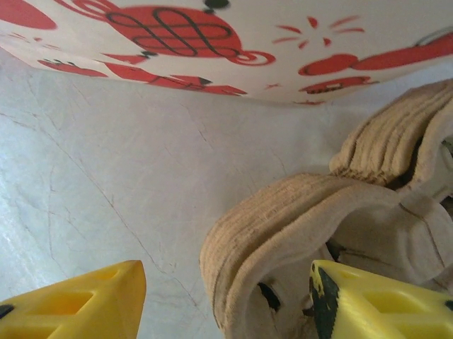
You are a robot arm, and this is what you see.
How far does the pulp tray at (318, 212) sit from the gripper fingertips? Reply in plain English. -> 4.8cm away.
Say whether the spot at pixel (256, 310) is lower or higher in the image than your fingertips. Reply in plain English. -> In the image, the spot at pixel (256, 310) appears lower than the fingertips.
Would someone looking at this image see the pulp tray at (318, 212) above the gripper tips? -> Yes.
